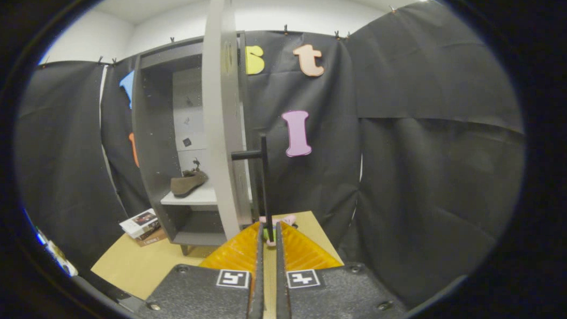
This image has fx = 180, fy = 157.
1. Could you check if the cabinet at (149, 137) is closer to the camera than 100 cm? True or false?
true
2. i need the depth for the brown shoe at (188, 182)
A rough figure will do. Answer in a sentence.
Relative to the camera, the brown shoe at (188, 182) sits at a depth of 58 cm.
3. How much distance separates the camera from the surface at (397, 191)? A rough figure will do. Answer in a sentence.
The depth at the surface at (397, 191) is 88 cm.
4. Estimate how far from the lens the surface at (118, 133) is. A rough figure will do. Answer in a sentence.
From where the picture was taken, the surface at (118, 133) is about 80 cm away.
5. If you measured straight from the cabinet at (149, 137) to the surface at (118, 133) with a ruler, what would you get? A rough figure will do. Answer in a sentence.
Between the cabinet at (149, 137) and the surface at (118, 133), the distance is 73 cm.
